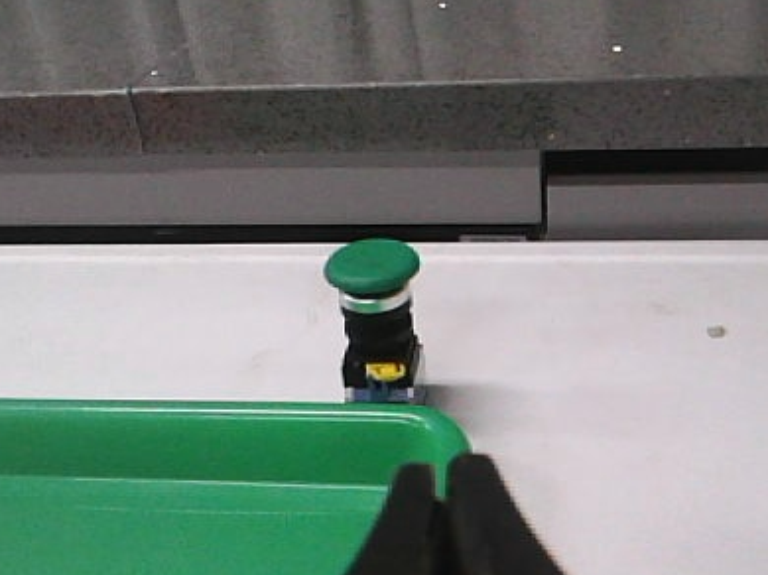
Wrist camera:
- how much further forward from fingertips to the green button
(a) 26.3 cm (b) 54.8 cm
- (a)
- Estimate the left/right move needed to align the gripper with the green button.
(a) 3.1 cm to the left (b) 3.1 cm to the right
- (a)
